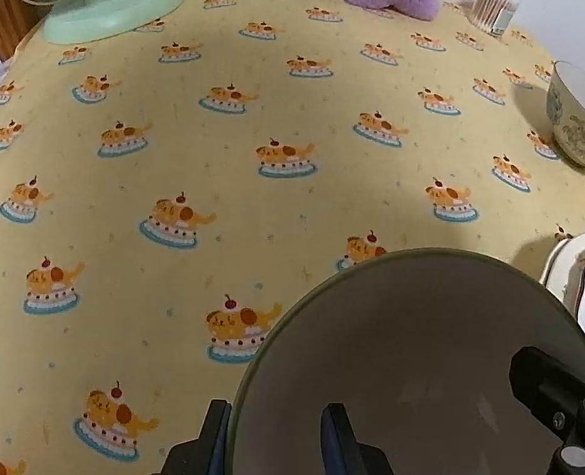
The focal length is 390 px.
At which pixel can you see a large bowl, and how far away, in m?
(407,376), 0.129 m

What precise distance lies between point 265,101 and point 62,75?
0.645 feet

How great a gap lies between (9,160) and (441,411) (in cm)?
32.0

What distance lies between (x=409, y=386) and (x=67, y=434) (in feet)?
0.53

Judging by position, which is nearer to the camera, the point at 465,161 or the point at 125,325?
the point at 125,325

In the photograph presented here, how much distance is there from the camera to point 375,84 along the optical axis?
0.31 meters

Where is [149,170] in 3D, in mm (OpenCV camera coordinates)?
(-91, -46, 236)

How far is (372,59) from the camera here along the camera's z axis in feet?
1.09

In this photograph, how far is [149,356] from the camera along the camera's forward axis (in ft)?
0.57

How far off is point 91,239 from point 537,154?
366 mm

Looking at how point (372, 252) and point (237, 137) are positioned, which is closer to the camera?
point (372, 252)

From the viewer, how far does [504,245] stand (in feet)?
0.78

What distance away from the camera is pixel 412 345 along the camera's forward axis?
0.13 m

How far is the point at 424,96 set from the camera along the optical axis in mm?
312

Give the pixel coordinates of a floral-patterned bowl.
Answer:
[583,125]

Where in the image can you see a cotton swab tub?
[495, 7]

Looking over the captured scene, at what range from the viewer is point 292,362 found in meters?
0.11

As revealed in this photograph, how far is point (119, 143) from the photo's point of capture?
0.809 ft

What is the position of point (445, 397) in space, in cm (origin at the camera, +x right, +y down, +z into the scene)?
(5.9, 5.8, 12.8)

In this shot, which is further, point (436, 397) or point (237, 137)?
point (237, 137)
